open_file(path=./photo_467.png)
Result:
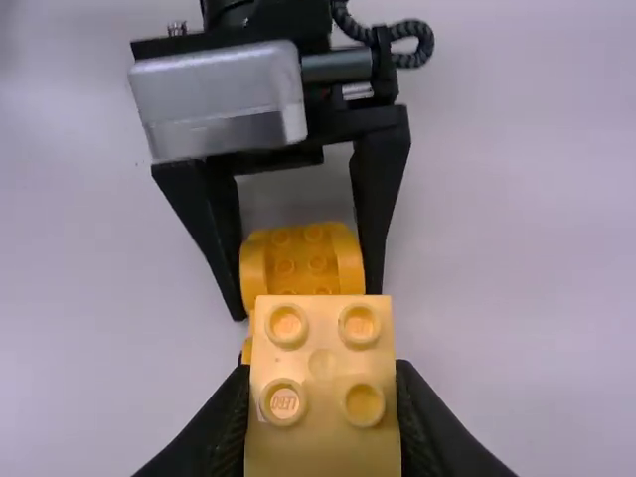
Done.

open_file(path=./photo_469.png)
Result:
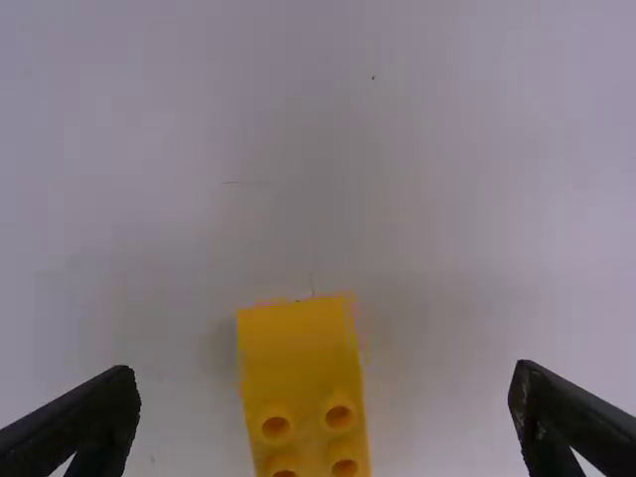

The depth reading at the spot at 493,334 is 12.4 centimeters.
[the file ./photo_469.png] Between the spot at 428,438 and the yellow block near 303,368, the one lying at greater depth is the spot at 428,438.
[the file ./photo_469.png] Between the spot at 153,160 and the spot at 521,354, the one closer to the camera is the spot at 153,160.
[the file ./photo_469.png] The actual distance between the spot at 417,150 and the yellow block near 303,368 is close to 6.5 centimeters.
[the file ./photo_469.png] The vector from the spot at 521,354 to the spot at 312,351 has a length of 7.7 centimeters.
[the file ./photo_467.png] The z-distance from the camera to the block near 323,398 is 8.1 centimeters.
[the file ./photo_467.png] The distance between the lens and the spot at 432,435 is 6.1 centimeters.
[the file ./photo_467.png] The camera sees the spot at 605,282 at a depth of 19.8 centimeters.
